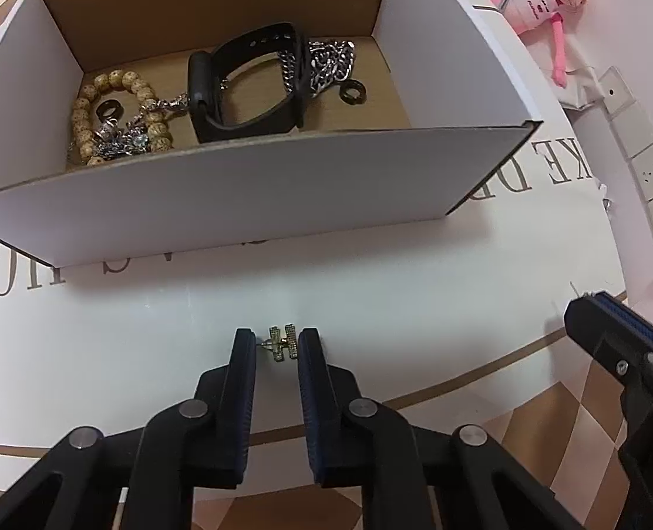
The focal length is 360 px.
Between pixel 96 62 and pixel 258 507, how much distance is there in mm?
230

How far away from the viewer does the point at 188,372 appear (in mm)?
125

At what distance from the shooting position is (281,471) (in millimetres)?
120

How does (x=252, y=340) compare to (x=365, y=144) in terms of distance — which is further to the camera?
(x=252, y=340)

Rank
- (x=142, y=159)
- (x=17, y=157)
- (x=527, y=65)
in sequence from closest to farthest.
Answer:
(x=142, y=159)
(x=17, y=157)
(x=527, y=65)

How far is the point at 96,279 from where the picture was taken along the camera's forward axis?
12.7cm

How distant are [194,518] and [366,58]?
0.771 feet

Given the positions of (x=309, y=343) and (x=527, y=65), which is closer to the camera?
(x=309, y=343)

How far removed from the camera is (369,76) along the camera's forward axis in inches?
6.73

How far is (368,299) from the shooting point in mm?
142

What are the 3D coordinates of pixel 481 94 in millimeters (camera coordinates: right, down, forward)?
(56, -58, 108)

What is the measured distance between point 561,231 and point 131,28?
249 mm

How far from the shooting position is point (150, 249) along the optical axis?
4.96 inches

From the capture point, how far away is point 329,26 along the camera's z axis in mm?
168

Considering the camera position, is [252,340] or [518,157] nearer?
[252,340]

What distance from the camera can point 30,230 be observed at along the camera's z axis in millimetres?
86

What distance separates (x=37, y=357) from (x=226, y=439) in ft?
0.359

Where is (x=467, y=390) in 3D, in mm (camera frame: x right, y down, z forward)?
(61, 53, 138)

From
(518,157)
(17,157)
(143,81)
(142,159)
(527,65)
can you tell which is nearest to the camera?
(142,159)

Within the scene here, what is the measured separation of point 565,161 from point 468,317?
12.7 cm

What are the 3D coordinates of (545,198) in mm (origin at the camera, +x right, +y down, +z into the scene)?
(122, -34, 170)

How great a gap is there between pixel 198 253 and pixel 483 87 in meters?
0.125

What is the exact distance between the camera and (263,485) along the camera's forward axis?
0.387ft
